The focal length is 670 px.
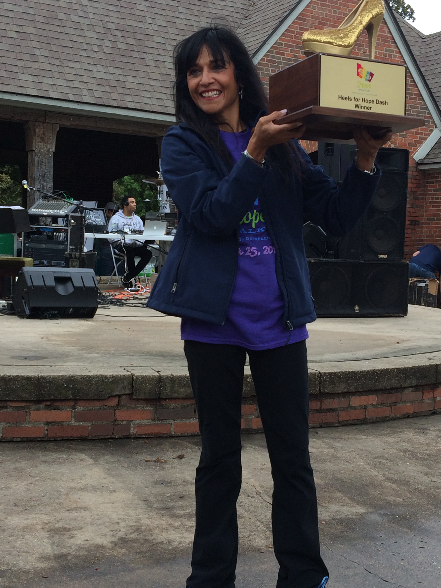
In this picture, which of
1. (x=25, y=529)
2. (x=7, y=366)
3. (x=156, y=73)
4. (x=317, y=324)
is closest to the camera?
(x=25, y=529)

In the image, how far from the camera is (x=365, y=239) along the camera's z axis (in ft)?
24.8

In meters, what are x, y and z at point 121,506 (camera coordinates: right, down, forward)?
(-0.43, 0.93, 2.94)

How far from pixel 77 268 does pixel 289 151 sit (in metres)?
5.61

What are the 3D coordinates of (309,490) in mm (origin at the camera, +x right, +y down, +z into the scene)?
(274, 604, 2059)

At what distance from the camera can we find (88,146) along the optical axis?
60.6 ft

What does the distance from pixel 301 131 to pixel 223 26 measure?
0.46m

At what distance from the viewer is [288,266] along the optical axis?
203 cm

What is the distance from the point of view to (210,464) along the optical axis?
2064 mm

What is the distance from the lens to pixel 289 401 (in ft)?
6.64

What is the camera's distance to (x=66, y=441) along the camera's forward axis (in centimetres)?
380

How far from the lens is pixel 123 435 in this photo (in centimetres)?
388

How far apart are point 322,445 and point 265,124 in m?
2.58

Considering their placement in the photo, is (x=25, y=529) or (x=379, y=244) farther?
(x=379, y=244)

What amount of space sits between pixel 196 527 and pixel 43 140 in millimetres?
10480

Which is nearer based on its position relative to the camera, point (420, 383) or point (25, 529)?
point (25, 529)

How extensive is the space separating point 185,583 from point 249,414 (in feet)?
6.25

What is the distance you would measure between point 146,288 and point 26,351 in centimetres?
664

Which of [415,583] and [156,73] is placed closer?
[415,583]

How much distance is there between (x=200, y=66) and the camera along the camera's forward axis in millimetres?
2023

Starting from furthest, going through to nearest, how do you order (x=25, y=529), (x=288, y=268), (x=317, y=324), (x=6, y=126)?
(x=6, y=126) > (x=317, y=324) > (x=25, y=529) > (x=288, y=268)

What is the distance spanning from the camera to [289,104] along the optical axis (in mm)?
1970

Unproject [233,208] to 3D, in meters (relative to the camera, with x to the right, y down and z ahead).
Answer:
(0.04, -0.23, 1.84)
